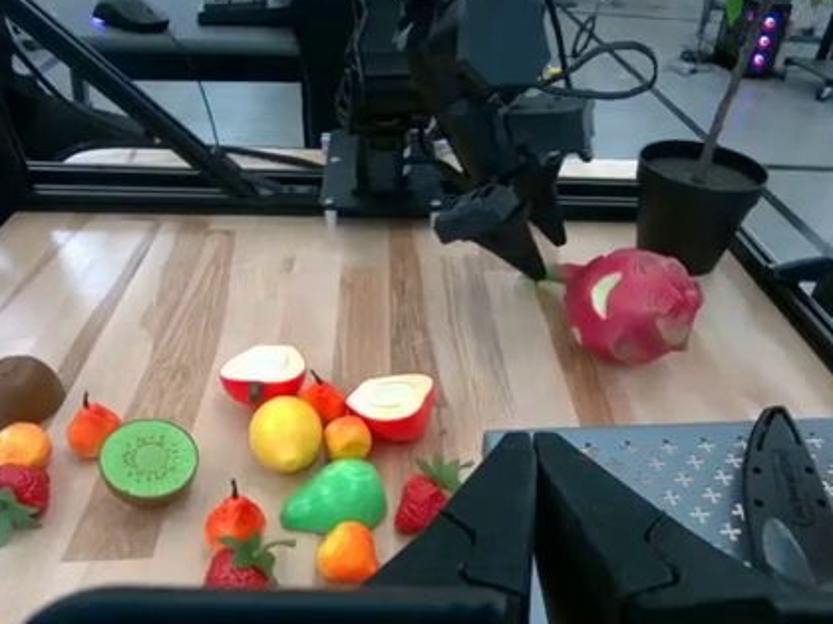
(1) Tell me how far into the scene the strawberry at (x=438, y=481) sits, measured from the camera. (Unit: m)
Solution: Roughly 0.38 m.
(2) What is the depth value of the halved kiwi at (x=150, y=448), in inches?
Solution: Roughly 14 in.
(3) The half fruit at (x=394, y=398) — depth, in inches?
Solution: Roughly 17 in.
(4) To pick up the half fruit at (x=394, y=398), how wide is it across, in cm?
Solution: Roughly 5 cm.
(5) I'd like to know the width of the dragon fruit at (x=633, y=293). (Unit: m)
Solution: Roughly 0.10 m.
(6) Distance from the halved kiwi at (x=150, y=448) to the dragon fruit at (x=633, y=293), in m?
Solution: Roughly 0.32 m.
